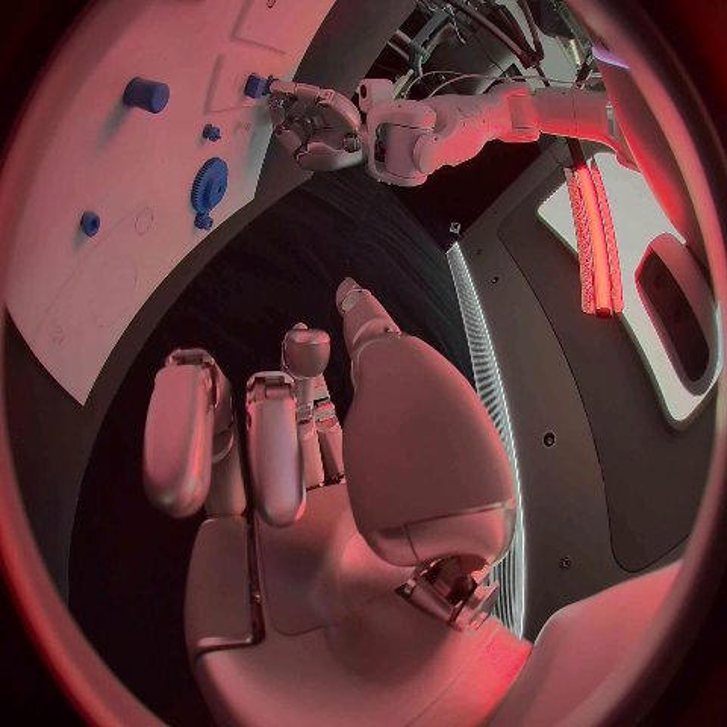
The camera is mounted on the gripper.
Taking depth into account, what's the distance between the point at [458, 176] and the point at [511, 338]?
1.86 m

Along the viewing direction, how far away is the point at [386, 268]?
1.42 m

ok so the point at [511, 338] and the point at [514, 409], which one is further away from the camera in this shot
The point at [511, 338]

